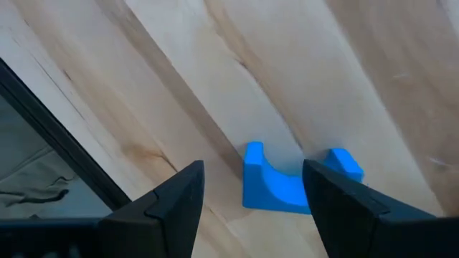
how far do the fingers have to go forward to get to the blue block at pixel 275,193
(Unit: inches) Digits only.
0.5
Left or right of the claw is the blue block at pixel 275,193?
right
